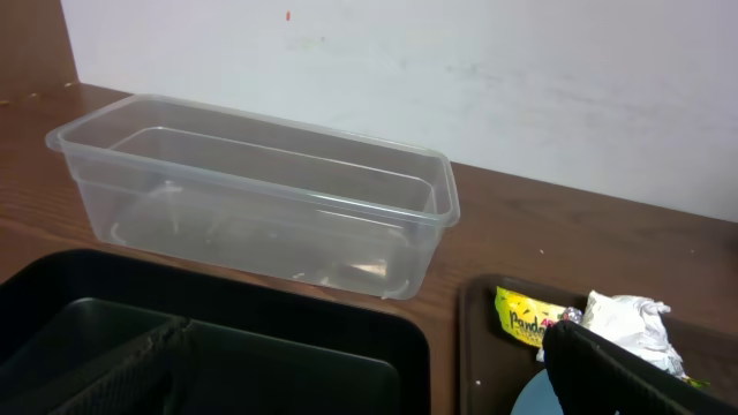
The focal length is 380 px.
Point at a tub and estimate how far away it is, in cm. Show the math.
Position in the image: (255, 208)
Edge pixels: (65, 156), (443, 230)
Size in the image = √((443 − 65)² + (230 − 156)²) = 385 px
Real size ≈ 28.7 cm
Depth = focal length × real size ÷ size in the image = 380 × 28.7 ÷ 385 = 28.3 cm
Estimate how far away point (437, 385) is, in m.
0.27
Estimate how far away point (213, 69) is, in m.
0.58
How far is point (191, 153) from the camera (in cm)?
40.9
